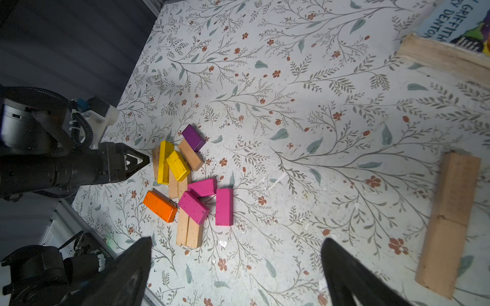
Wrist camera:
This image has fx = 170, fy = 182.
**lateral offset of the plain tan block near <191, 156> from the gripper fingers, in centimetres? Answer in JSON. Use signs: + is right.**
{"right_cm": -10.1}

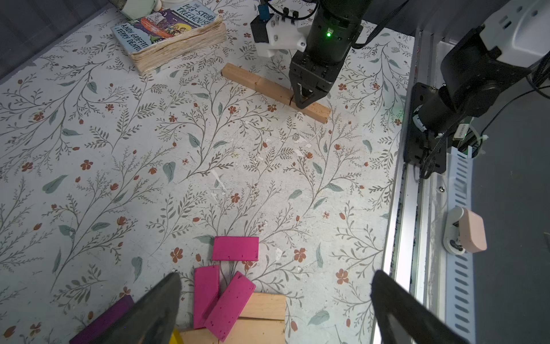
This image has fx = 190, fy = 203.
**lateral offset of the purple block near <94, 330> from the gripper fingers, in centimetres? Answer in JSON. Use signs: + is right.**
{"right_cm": -19.8}

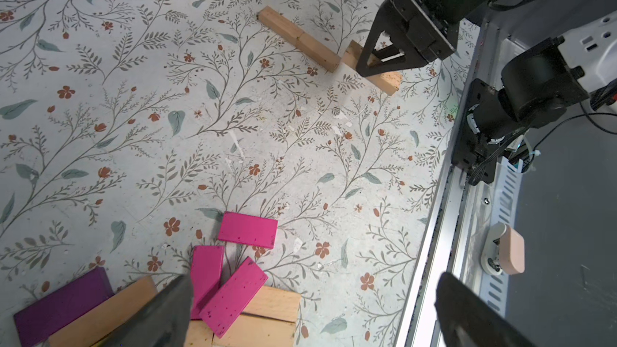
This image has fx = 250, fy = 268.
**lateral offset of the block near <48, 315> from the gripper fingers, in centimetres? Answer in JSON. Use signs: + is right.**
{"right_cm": -22.0}

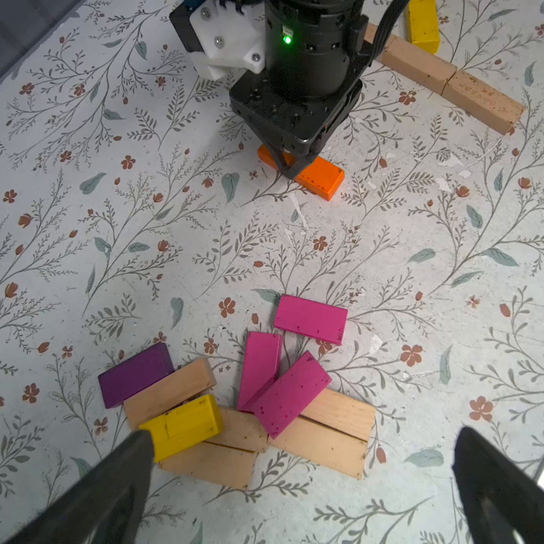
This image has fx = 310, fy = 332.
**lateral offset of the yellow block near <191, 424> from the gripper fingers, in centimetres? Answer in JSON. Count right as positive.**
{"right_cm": -8.4}

